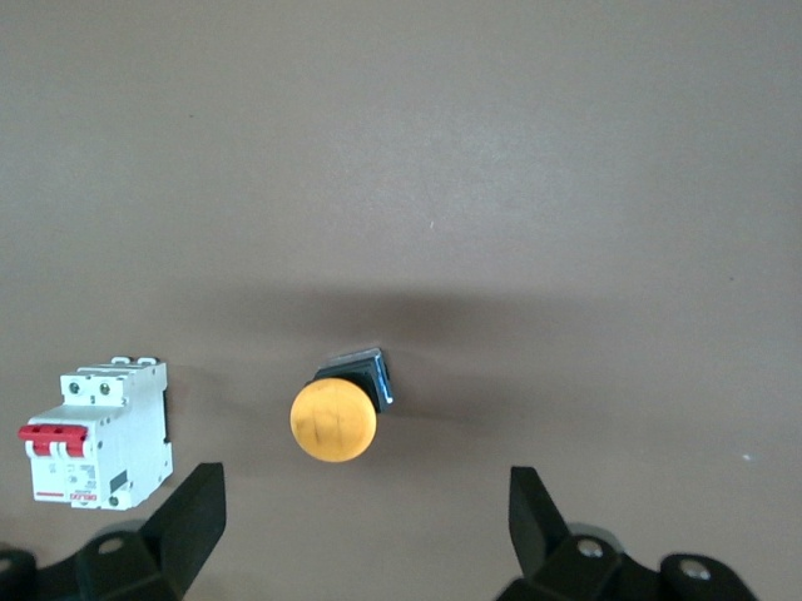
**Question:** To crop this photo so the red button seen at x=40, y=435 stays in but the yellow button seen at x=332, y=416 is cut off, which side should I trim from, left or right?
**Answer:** right

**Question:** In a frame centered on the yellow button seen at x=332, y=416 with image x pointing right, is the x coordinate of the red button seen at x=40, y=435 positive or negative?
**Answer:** negative

